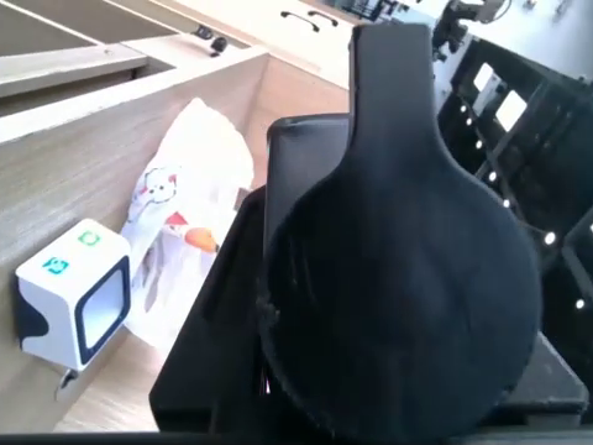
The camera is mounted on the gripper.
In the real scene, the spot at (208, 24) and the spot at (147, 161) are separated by 20 inches, point to point.
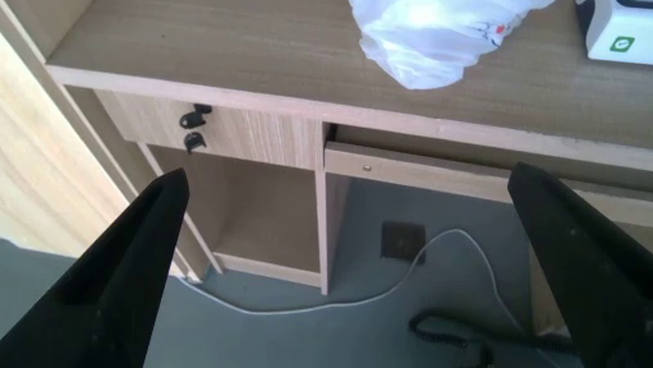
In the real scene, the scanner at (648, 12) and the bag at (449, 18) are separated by 8 inches, point to point.
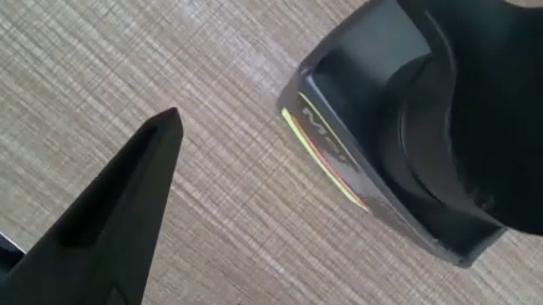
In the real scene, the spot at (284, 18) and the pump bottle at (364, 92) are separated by 5 inches, point to point.
